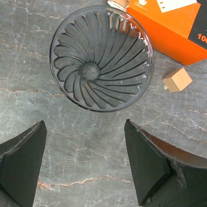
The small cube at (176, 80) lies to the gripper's right.
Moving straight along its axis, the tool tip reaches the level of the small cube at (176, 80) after 114 mm.
